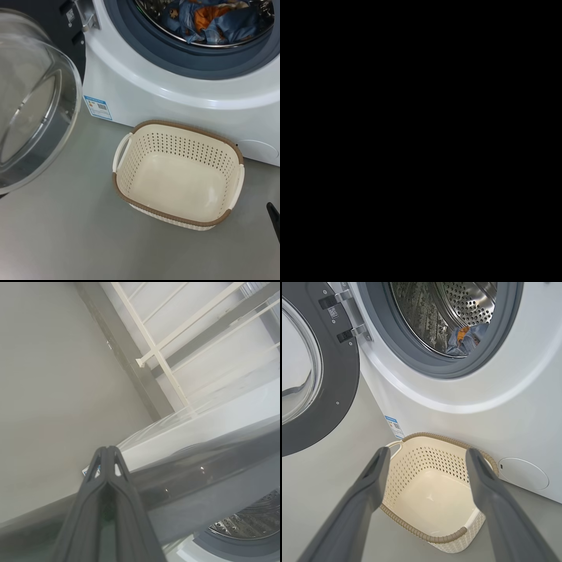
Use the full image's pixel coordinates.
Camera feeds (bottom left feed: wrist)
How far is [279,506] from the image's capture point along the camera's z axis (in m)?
0.48

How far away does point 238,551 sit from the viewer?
22.03 inches

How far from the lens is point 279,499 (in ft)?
1.54

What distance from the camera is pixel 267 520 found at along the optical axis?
0.51 metres

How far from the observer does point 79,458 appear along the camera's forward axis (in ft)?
2.31

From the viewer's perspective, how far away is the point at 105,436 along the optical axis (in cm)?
84.0
